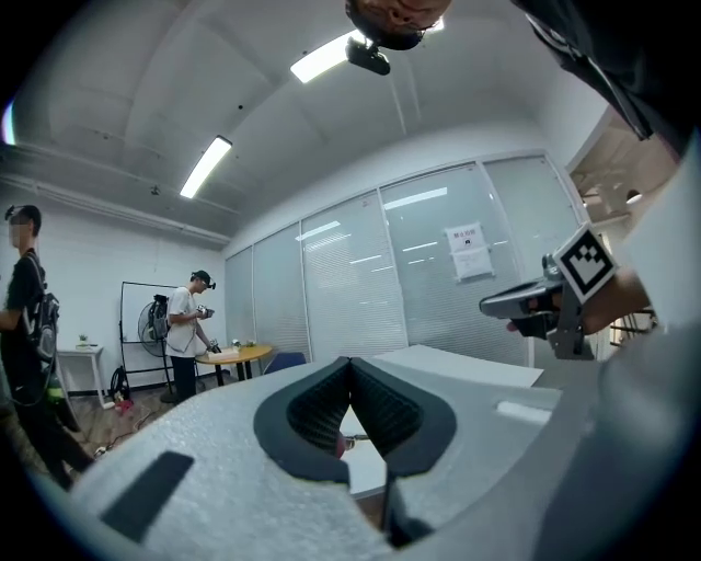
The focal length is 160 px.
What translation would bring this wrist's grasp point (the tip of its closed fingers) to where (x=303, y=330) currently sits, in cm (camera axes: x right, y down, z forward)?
(-56.0, 57.3, 175.3)

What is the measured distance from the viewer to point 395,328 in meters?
1.448

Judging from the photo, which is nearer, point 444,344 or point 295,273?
point 444,344

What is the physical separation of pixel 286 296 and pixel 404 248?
152.4 centimetres

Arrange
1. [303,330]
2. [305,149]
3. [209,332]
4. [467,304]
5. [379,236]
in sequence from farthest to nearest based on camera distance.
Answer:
[209,332] → [305,149] → [303,330] → [379,236] → [467,304]

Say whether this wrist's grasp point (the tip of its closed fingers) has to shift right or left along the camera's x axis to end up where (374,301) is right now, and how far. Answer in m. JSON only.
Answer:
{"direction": "right", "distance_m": 0.213}

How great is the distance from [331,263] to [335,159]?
1471 millimetres

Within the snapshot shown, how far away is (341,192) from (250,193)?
2142 mm

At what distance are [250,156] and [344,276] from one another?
8.065ft

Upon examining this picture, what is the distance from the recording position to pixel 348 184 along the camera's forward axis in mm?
1842

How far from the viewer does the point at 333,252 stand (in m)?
1.808

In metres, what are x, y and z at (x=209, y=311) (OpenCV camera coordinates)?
(-1.408, 0.345, 1.346)

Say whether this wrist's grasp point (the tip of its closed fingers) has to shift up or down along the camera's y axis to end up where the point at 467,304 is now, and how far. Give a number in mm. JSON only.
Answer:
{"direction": "down", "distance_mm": 172}

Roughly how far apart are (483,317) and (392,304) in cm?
80.2

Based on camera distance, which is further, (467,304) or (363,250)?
(363,250)

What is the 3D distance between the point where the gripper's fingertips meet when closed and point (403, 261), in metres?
1.473

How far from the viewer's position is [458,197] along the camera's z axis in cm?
132.1

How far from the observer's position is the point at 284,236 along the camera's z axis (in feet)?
7.142

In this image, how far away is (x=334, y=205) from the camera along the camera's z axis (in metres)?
1.869

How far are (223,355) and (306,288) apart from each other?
116.1cm

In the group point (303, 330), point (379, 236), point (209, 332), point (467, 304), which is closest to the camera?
point (467, 304)

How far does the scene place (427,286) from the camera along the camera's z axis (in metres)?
1.375

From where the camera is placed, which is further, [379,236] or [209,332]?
[209,332]

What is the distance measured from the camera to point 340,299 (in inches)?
67.45

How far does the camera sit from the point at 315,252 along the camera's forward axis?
1.910 meters

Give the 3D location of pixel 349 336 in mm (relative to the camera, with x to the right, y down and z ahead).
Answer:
(-9, 606, 1624)

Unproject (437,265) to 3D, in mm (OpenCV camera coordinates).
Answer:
(761, -102, 1358)
